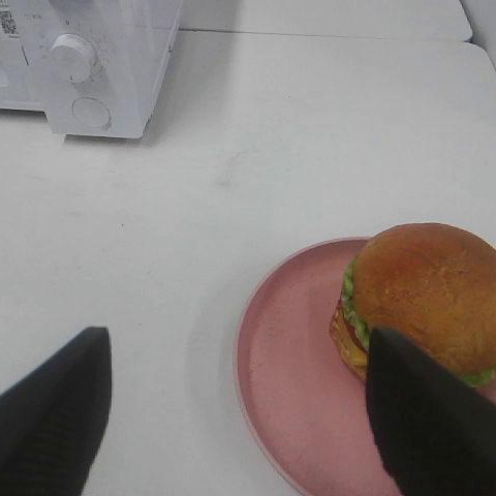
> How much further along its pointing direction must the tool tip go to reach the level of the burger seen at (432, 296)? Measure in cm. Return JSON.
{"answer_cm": 15.2}
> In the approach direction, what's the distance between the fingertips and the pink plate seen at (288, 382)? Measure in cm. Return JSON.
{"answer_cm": 19.0}
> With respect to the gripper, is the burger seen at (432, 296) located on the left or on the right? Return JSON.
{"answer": "right"}
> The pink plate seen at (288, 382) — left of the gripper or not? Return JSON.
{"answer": false}
